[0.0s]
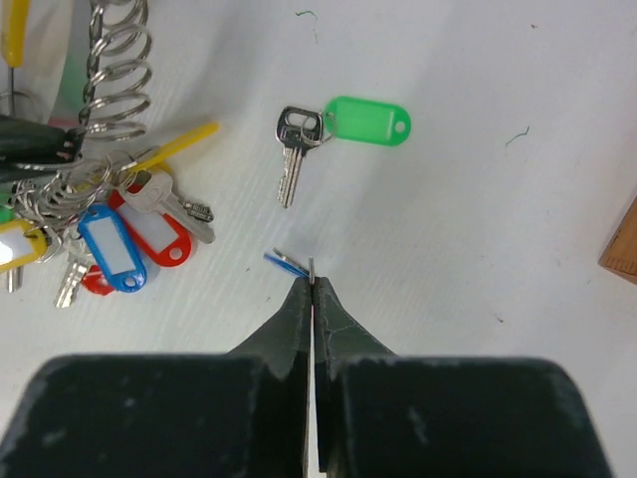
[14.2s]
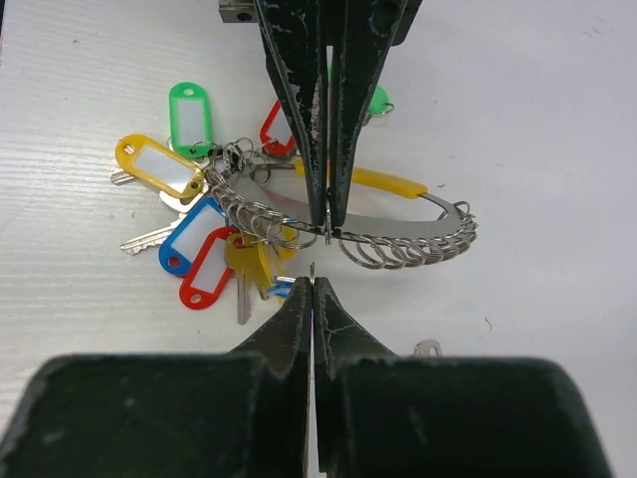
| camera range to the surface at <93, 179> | 0.204 m |
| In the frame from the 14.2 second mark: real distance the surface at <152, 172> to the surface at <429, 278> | 0.188 m |
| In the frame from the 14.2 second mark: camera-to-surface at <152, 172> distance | 0.212 m |
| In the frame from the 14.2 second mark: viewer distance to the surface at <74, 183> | 0.201 m |
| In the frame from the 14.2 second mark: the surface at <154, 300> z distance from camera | 0.207 m |
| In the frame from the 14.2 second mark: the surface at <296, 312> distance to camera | 0.104 m |
